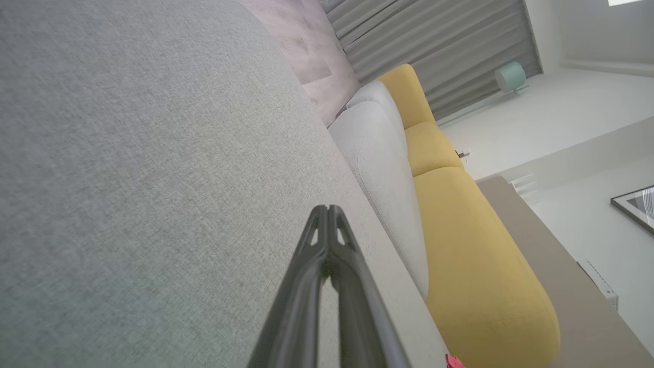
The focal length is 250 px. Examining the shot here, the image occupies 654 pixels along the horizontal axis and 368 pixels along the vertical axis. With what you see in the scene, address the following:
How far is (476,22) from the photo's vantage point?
2.871 m

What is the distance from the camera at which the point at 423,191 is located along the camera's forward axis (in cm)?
149.6

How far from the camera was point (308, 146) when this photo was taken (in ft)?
1.027

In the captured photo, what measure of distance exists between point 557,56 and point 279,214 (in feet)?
13.496

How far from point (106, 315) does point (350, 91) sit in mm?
2852

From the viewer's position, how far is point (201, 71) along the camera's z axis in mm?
203

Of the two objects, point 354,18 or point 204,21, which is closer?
point 204,21

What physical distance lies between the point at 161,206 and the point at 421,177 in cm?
170.2

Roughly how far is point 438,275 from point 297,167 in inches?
34.05

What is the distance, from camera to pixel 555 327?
2.289 feet

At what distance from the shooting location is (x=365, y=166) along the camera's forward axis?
0.682 m

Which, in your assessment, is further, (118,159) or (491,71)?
(491,71)

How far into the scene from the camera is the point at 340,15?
3135 mm

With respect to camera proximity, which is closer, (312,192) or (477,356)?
(312,192)

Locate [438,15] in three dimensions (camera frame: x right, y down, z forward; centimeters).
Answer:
(134.4, -214.3, 292.1)

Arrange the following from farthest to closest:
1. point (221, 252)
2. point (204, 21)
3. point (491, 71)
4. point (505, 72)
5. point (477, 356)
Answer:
point (491, 71), point (505, 72), point (477, 356), point (204, 21), point (221, 252)

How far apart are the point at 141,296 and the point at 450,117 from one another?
12.463ft

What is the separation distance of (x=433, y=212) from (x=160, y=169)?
1.303m

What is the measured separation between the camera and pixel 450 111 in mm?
3408

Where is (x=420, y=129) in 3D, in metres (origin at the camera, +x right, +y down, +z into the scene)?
(0.931, -0.638, 2.461)

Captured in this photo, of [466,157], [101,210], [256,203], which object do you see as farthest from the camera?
[466,157]

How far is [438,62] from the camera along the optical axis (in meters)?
3.155

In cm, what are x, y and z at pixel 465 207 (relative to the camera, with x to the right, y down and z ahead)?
(66.7, 6.4, 118.7)
